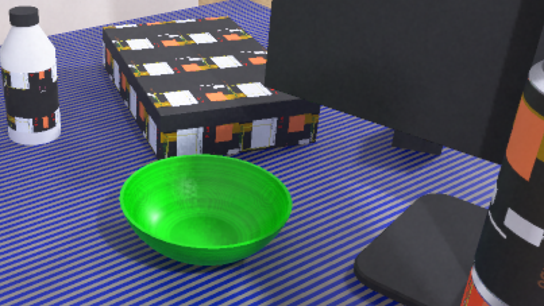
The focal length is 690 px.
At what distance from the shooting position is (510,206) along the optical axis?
32.9 centimetres

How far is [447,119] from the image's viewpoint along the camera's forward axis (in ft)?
1.882

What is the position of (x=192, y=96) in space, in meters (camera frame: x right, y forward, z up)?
(-0.085, 0.736, 0.061)

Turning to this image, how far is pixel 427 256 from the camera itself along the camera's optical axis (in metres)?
0.606

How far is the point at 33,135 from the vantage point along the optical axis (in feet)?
2.380

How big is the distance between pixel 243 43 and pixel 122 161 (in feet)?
0.835

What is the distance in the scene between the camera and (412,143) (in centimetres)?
79.1

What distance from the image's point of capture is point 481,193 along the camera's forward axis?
0.726 meters

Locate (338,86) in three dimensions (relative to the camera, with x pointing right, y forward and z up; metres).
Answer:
(0.056, 0.618, 0.058)

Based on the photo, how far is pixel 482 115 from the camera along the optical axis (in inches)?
21.92

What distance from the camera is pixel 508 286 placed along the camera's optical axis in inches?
13.32

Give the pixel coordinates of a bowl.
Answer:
[205,208]

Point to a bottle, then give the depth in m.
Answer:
(30, 80), 0.695 m

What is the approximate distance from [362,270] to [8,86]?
0.404 meters
